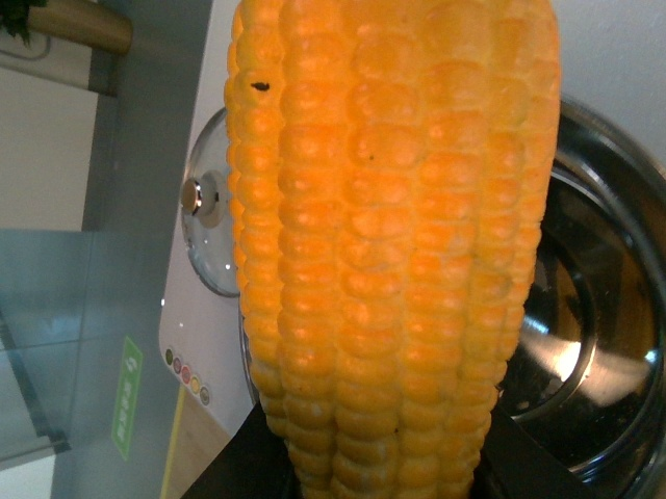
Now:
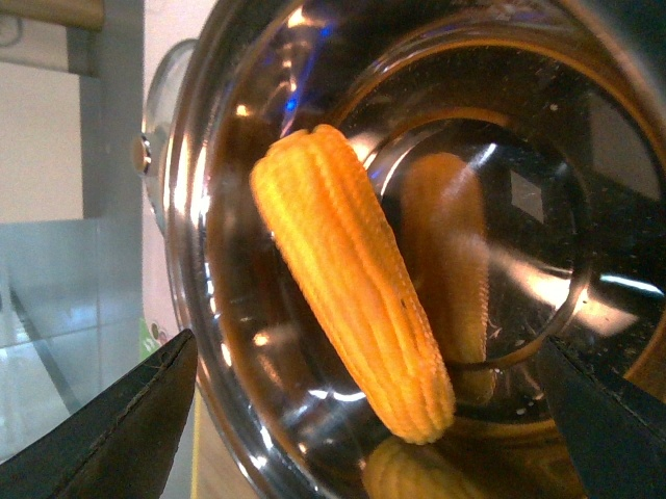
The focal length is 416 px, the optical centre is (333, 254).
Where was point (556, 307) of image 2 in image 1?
[562, 378]
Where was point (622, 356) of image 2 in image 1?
[615, 424]
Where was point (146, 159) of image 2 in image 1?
[197, 202]
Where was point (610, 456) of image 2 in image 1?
on the gripper
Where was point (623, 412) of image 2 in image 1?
on the gripper
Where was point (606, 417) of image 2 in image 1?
on the gripper
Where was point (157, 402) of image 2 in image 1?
on the gripper
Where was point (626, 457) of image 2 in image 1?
on the gripper
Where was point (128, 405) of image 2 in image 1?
on the gripper
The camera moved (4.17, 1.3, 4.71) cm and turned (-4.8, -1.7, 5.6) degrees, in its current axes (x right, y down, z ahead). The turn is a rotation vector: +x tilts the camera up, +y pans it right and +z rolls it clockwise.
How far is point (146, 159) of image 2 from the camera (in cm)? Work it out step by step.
In image 1: (197, 202)
Lens distortion: small
With the camera's turn undone = (197, 202) rotated by (4.8, 1.7, -5.6) degrees = (203, 180)
Parallax in x = 203 - 146 = 57 px
Pixels from centre = 203 - 333 = -130 px
Depth = (focal length × move right - pixels from centre × move ahead) / parallax = (416 × 4.17 - (-130) × 4.71) / 57 = (1734.72 - (-612.3)) / 57 = 2347.02 / 57 = 41.2 cm
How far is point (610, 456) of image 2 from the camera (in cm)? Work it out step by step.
In image 1: it moves with the camera, so can't triangulate
Estimated depth ≈ 7.9 cm
